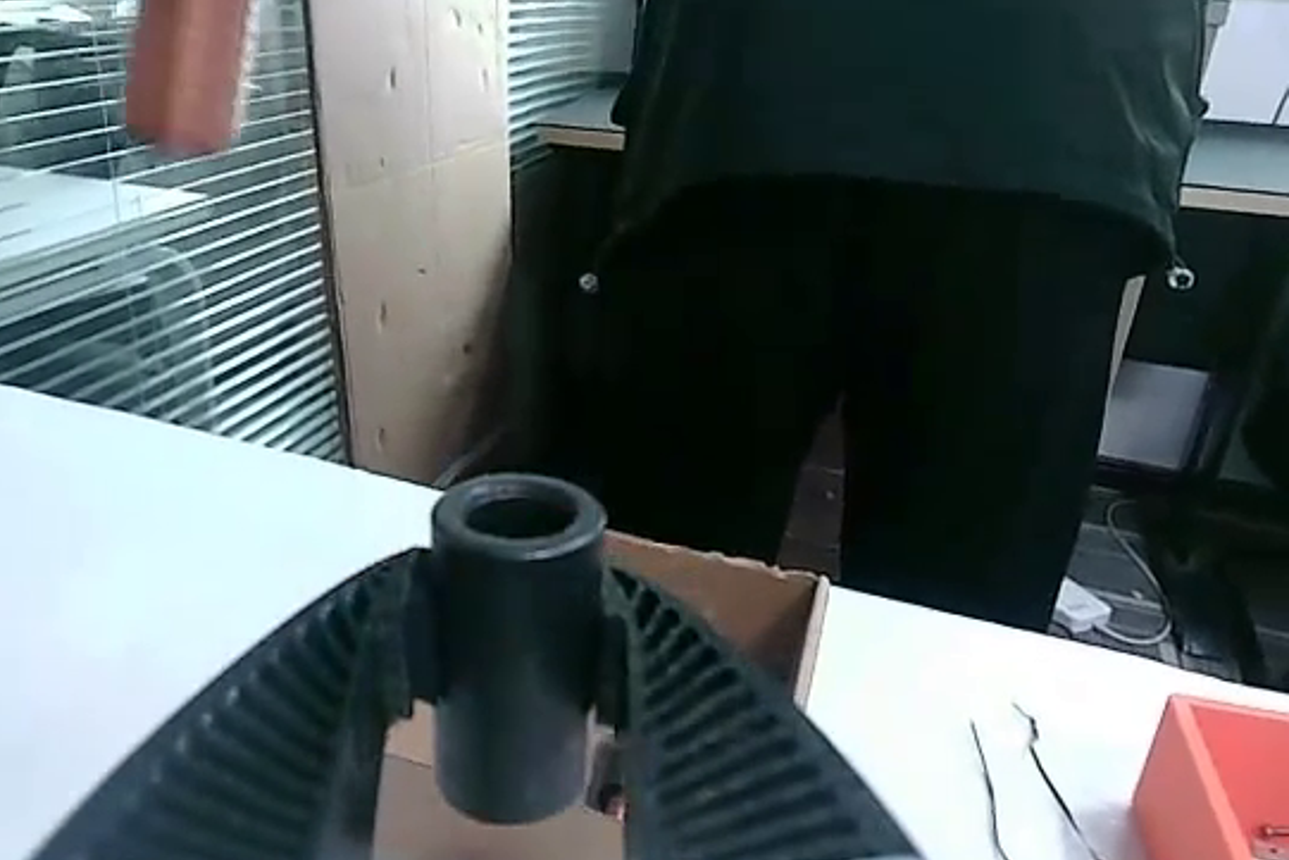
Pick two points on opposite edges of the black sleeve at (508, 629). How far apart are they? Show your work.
True span ≈ 4.6 cm
Edge pixels: (508, 475), (508, 825)
Span in the image = 825 - 475 = 350 px
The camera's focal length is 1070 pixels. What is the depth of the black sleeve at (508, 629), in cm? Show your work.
Distance from the camera = focal length · true span / span in the image = 1070 · 4.6 / 350 = 14.1 cm
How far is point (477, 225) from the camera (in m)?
1.439
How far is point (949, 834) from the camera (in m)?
0.369
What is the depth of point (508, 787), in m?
0.138
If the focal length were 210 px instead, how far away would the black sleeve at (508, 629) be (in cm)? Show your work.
Distance from the camera = focal length · true span / span in the image = 210 · 4.6 / 350 = 2.8 cm
